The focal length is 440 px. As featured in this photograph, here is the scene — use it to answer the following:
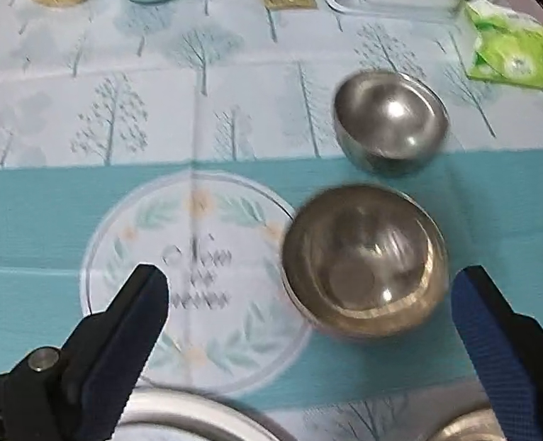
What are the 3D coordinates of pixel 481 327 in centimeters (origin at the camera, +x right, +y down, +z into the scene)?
(5.0, 2.7, 9.5)

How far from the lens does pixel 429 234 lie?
0.999 ft

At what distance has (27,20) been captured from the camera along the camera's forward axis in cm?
51.8

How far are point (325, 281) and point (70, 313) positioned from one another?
20.9cm

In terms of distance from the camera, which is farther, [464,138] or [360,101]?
[464,138]

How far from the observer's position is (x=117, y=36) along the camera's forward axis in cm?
49.8

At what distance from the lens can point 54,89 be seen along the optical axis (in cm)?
45.0

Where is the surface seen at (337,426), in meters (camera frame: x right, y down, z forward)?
(0.046, 0.155, 0.298)

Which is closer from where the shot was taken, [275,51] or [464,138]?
[464,138]

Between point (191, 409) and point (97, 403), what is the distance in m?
0.23

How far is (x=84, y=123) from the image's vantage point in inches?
16.78

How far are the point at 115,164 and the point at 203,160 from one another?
0.09m

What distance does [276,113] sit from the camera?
44.1cm

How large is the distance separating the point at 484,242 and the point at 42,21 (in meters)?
0.63

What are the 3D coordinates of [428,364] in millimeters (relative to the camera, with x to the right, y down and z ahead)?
(122, 118, 320)

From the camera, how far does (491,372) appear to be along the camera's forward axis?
0.287ft

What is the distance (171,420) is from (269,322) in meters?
0.11

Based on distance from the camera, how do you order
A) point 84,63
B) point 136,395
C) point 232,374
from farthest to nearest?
point 84,63
point 232,374
point 136,395

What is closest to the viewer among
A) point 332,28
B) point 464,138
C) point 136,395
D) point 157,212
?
point 136,395

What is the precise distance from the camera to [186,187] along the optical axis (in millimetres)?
393

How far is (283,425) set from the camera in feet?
0.98

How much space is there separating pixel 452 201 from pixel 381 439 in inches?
9.06

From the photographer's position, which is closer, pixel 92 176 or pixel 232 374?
pixel 232 374
